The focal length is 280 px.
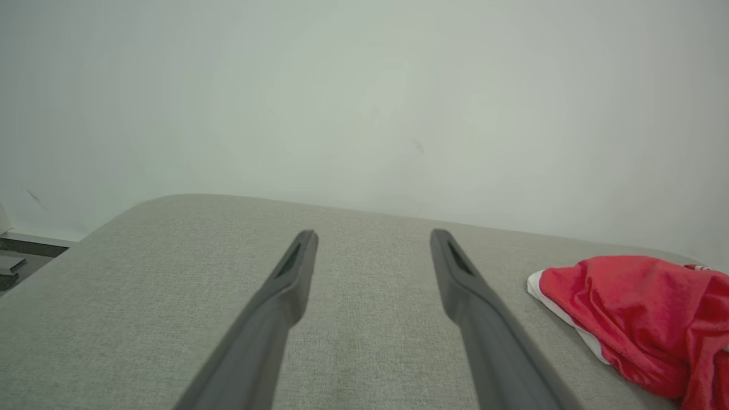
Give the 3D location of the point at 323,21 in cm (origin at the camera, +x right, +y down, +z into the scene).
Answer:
(-7.4, -33.5, 52.2)

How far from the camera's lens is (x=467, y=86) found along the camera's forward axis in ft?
1.880

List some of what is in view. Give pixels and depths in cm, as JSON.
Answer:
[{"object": "garment", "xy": [638, 319], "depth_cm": 22.3}]

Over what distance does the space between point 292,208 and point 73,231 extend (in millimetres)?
678

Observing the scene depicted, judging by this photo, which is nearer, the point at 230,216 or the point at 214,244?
the point at 214,244

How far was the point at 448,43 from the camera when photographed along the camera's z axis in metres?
0.543

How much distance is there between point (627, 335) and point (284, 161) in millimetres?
599

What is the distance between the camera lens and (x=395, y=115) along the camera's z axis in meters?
0.591

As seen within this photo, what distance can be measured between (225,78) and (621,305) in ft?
2.221

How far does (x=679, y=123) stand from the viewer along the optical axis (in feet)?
1.995

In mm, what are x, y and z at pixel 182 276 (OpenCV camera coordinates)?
(-172, 68, 262)

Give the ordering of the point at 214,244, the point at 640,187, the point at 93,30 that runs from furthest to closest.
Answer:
the point at 640,187, the point at 93,30, the point at 214,244

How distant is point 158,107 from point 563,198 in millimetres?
927

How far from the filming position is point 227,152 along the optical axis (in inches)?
24.04

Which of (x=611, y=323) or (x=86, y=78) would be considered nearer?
(x=611, y=323)

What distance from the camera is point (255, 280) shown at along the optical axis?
266 mm

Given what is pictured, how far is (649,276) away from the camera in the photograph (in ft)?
0.783

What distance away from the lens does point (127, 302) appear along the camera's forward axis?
0.229 meters
